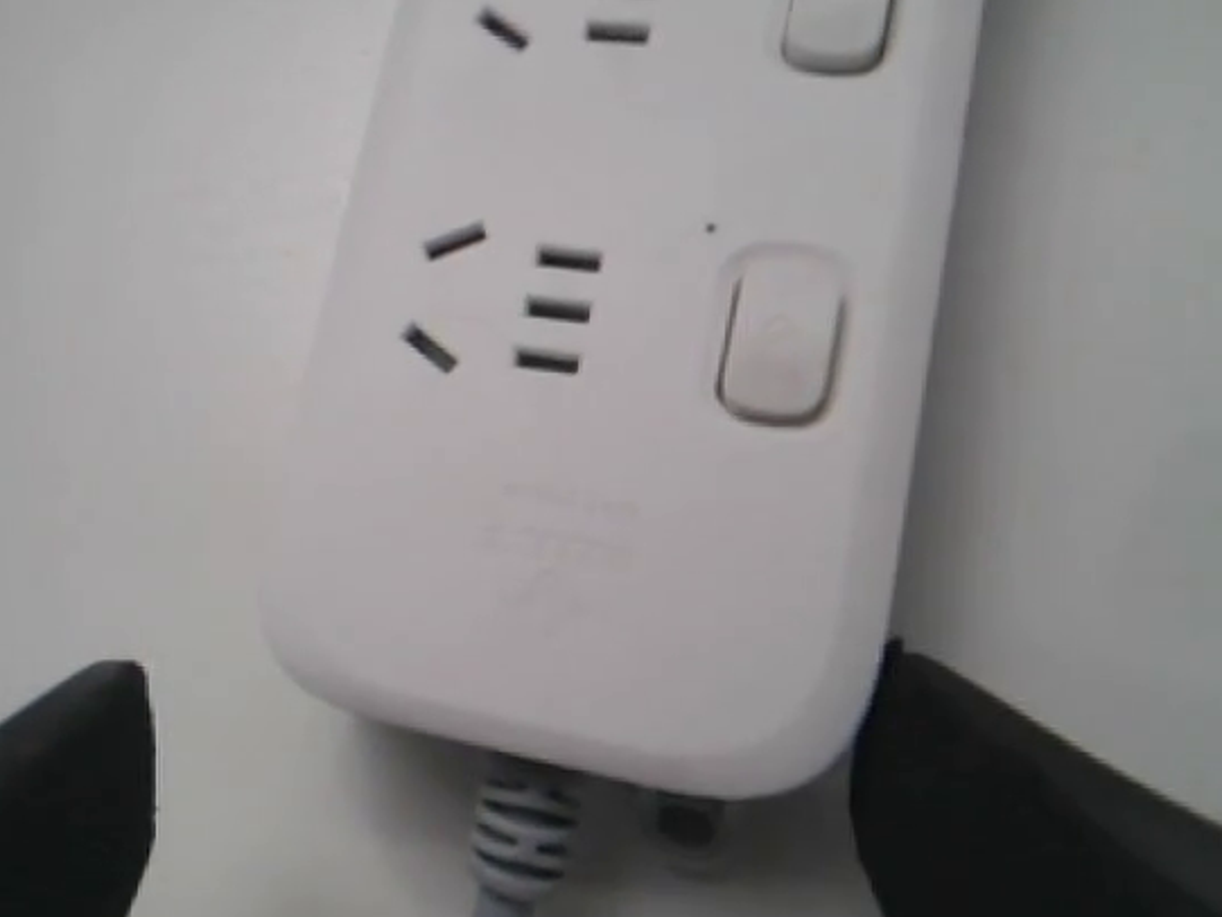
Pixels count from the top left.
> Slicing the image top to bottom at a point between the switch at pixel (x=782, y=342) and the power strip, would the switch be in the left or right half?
Right.
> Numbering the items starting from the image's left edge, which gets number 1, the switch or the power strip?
The power strip.
